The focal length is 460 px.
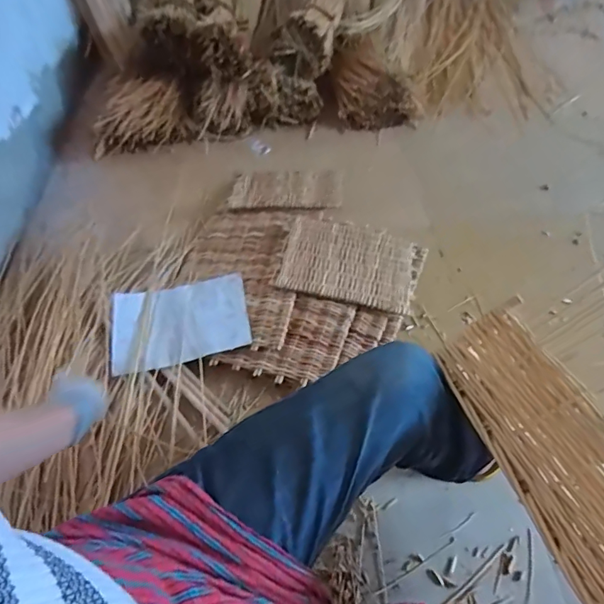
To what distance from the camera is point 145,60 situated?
1.56 m

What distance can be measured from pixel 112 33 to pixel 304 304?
4.470 ft

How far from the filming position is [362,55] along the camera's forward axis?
63.66 inches

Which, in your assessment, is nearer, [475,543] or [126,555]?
[126,555]

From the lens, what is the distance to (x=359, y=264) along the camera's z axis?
1.15 meters

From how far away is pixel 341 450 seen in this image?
48.6 cm

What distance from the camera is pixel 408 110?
61.17 inches

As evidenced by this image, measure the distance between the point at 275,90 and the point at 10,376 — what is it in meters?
1.17

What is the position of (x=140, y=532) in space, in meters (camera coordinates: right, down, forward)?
(-0.159, 0.227, 0.447)

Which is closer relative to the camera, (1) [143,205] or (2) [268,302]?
(2) [268,302]

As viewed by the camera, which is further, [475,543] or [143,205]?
[143,205]

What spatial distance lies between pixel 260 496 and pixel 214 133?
1362mm

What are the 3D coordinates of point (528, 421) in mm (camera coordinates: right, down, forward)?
(250, 131, 502)

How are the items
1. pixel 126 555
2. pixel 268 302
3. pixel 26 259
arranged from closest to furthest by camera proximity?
1. pixel 126 555
2. pixel 268 302
3. pixel 26 259

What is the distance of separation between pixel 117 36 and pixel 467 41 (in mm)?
1399

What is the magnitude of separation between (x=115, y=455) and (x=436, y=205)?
1056 millimetres

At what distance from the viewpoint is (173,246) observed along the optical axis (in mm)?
1272

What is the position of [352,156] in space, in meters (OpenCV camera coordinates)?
(0.162, -0.464, 1.456)

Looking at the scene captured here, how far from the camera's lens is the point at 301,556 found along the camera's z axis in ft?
1.62

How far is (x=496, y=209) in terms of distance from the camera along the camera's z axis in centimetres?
133.2

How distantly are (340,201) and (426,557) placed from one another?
2.992 feet

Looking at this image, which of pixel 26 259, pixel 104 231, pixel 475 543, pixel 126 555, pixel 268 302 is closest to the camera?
pixel 126 555

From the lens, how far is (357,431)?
19.16 inches
